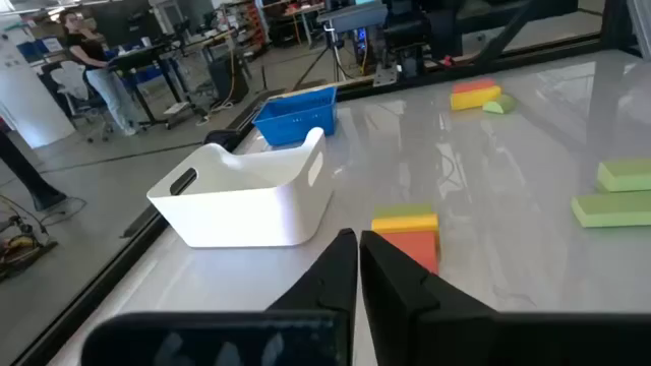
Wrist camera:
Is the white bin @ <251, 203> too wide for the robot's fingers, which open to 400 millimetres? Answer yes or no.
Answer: no
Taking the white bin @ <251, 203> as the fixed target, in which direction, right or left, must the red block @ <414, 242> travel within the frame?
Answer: left
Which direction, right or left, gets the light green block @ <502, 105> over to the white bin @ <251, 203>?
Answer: left
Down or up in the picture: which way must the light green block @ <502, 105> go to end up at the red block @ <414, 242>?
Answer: down
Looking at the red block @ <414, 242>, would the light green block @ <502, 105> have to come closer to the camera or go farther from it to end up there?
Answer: closer
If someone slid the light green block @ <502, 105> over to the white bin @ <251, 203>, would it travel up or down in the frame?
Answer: down
